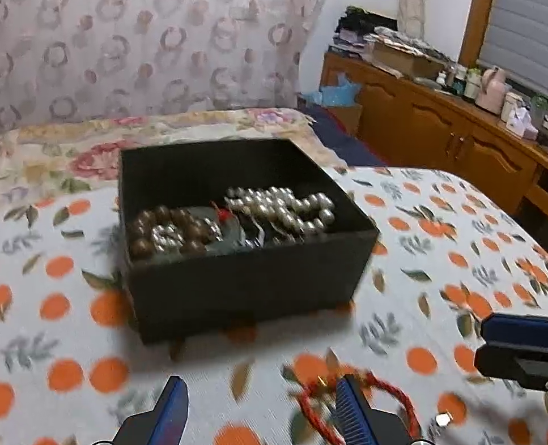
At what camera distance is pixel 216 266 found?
15.1 centimetres

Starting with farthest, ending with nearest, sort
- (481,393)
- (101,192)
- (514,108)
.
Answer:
(514,108) > (101,192) > (481,393)

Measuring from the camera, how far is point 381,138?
71.92 inches

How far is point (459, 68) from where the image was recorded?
1.62 meters

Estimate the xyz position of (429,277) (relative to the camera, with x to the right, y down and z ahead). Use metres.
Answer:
(0.120, 0.038, 0.248)

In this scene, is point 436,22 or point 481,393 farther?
point 436,22

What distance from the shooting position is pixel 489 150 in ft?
4.07

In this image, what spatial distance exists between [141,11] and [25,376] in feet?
6.53

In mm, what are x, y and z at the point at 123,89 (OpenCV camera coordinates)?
(-834, -799, 1772)

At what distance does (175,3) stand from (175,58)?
1.123 ft

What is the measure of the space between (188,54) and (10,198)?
1.44 meters

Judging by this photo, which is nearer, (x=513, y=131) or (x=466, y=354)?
(x=466, y=354)

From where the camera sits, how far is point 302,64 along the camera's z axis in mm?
2145

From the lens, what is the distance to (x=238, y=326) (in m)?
0.18

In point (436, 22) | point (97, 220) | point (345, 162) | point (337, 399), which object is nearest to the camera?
point (337, 399)

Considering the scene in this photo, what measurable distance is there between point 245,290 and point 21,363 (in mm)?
130

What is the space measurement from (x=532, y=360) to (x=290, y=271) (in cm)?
12.5

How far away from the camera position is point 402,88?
1.64 metres

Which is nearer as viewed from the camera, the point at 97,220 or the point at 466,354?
the point at 466,354

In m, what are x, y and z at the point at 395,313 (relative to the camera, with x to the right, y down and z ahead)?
(0.079, 0.057, 0.211)

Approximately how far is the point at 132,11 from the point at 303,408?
203.2 centimetres

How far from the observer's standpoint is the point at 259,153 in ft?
0.88

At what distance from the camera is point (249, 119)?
1.35 m
